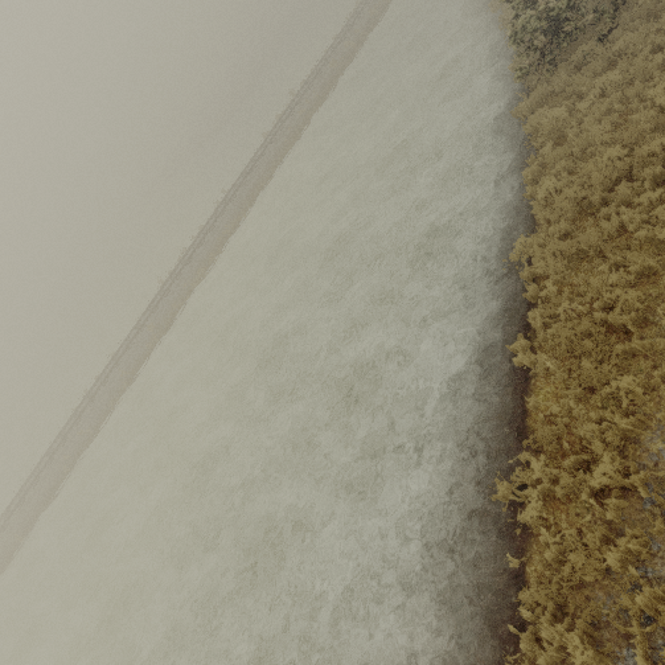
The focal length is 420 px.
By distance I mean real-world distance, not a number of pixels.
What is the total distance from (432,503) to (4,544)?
1072 inches

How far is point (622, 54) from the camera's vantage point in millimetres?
11869

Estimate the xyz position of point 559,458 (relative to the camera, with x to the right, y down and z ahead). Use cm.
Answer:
(368, 202, 733)

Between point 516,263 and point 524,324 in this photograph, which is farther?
point 516,263

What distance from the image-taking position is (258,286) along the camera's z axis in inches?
839

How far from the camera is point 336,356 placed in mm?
13965

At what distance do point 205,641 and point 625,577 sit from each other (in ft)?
33.4

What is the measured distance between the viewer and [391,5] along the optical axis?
107 feet

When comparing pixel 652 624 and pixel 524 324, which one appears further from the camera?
pixel 524 324

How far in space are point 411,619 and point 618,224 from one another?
8789mm

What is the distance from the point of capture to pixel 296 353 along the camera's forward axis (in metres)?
15.6

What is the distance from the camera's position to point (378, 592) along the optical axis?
8.90 meters

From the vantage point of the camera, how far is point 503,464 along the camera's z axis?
8415 millimetres

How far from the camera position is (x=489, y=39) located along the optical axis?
18.0 m

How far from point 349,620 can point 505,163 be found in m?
12.7

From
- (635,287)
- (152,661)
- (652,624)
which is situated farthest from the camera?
(152,661)

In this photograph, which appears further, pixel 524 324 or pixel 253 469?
pixel 253 469

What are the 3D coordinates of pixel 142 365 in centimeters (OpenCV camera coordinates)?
(-1216, 206, 2624)

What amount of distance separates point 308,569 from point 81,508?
698 inches

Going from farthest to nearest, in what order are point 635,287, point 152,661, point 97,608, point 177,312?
point 177,312 → point 97,608 → point 152,661 → point 635,287

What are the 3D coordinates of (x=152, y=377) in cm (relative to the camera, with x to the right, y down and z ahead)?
(-1100, 269, 2522)
